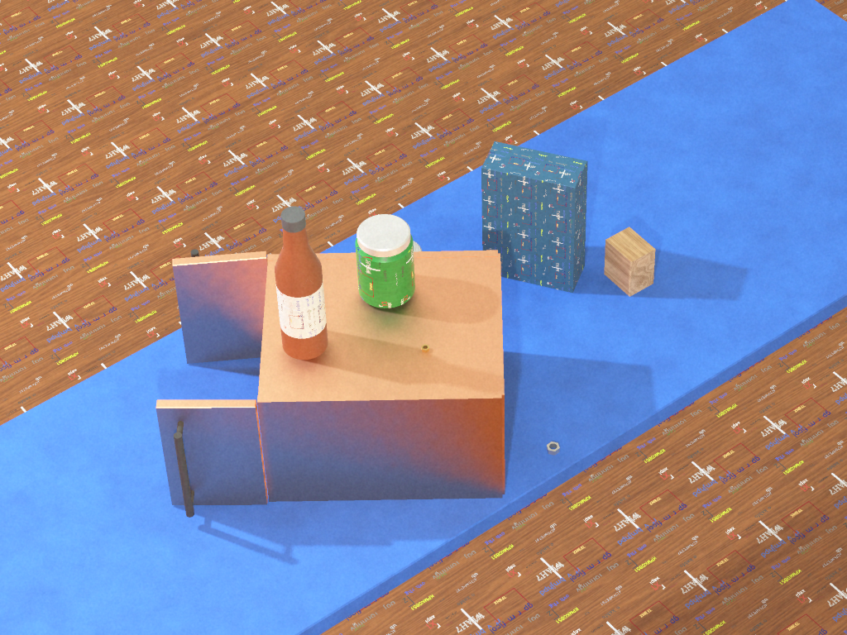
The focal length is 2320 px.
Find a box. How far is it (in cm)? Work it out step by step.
Pixel: (535, 214)
Edge pixels: (482, 215), (586, 218)
Apparent size = √((586 − 482)² + (218 − 215)²) = 104 px
Real size ≈ 14.7 cm
Depth = focal length × real size / apparent size = 2320 × 14.7 / 104 = 327.9 cm
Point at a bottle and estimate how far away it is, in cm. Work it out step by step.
Pixel: (299, 290)
Edge pixels: (276, 285), (322, 280)
Apparent size = √((322 − 276)² + (285 − 280)²) = 46 px
Real size ≈ 5.7 cm
Depth = focal length × real size / apparent size = 2320 × 5.7 / 46 = 287.5 cm
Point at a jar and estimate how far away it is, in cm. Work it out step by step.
Pixel: (385, 261)
Edge pixels: (383, 214), (387, 307)
Apparent size = √((387 − 383)² + (307 − 214)²) = 93 px
Real size ≈ 12.5 cm
Depth = focal length × real size / apparent size = 2320 × 12.5 / 93 = 311.8 cm
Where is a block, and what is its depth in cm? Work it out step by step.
Pixel: (629, 261)
Edge pixels: (605, 240), (652, 281)
Apparent size = √((652 − 605)² + (281 − 240)²) = 62 px
Real size ≈ 9.5 cm
Depth = focal length × real size / apparent size = 2320 × 9.5 / 62 = 355.5 cm
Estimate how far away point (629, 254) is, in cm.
331.6
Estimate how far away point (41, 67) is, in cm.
499.2
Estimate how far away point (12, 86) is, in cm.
495.0
